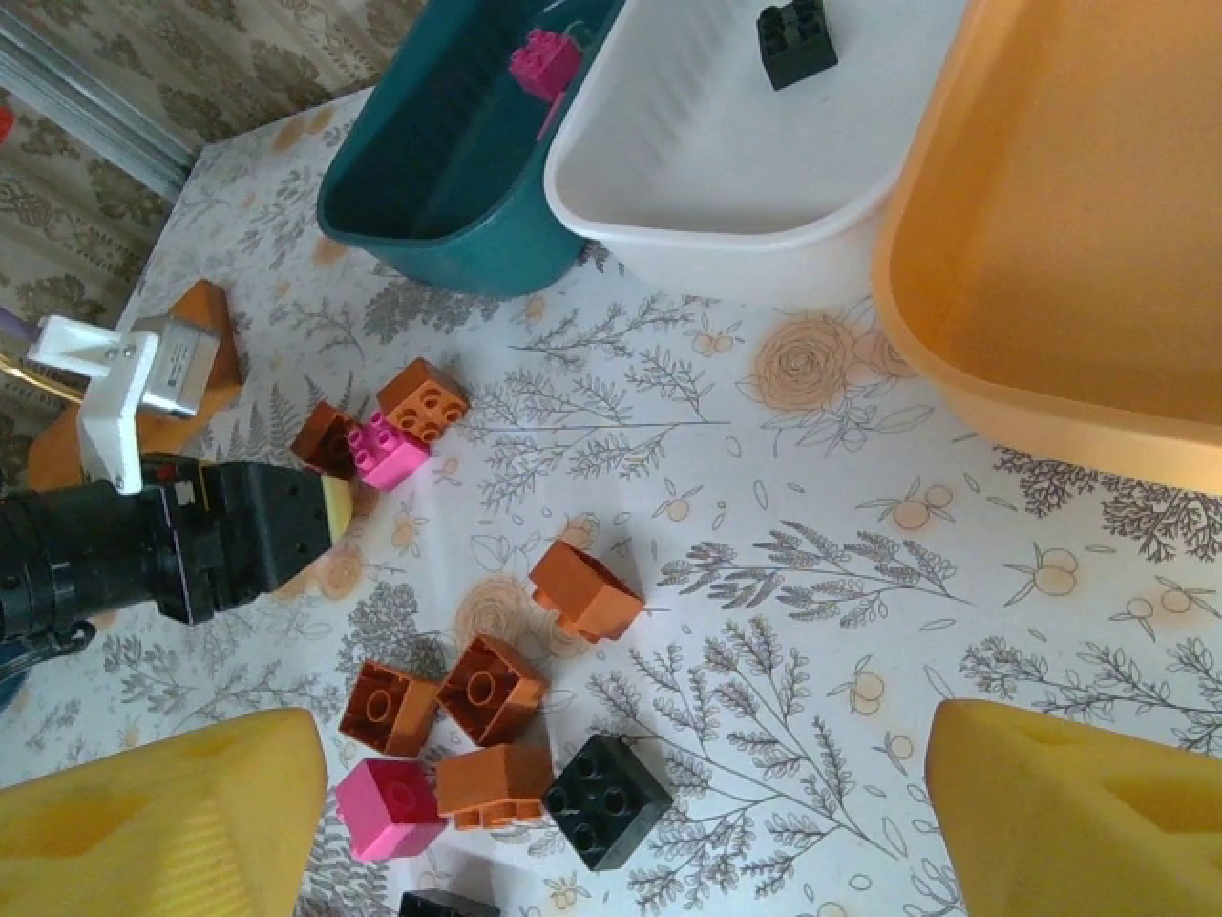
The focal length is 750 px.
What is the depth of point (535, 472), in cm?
34.9
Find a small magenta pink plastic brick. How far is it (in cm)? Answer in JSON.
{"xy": [388, 453], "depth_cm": 37.5}
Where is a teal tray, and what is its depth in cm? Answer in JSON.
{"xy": [434, 176], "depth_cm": 46.5}
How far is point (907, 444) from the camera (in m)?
0.268
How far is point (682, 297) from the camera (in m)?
0.347
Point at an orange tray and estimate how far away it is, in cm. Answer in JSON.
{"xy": [1051, 249], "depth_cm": 26.2}
